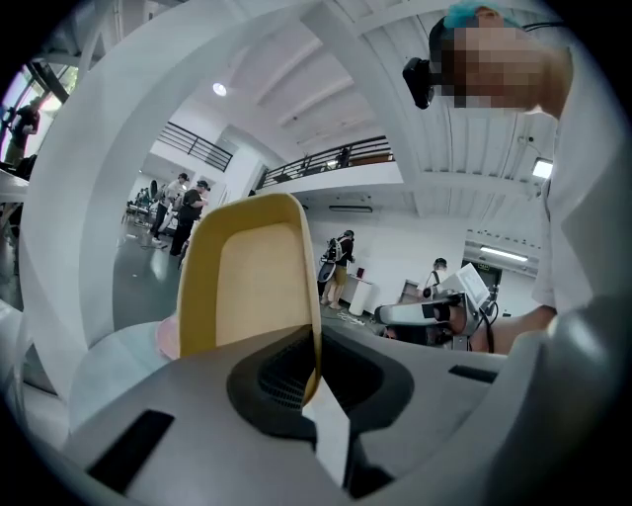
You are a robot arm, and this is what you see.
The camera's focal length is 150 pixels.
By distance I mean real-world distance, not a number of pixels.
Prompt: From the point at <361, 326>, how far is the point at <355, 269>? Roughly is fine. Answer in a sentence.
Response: As the crow flies, the point at <361, 326> to the point at <355, 269> is 1.4m.

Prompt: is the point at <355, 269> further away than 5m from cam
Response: no

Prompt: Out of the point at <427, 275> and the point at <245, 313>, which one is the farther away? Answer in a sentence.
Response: In terms of distance to the camera, between the point at <427, 275> and the point at <245, 313> the larger belongs to the point at <427, 275>.

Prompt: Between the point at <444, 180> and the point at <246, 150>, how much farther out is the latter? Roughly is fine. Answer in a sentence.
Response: The offset in depth of the point at <246, 150> relative to the point at <444, 180> is 3.1m.

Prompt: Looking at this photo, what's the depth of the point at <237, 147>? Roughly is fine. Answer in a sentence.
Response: Looking through the camera, the point at <237, 147> is about 4.5m away.

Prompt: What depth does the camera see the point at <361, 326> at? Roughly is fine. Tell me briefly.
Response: The point at <361, 326> appears at a camera distance of 2.4m.

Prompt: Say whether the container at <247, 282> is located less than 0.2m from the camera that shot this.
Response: yes

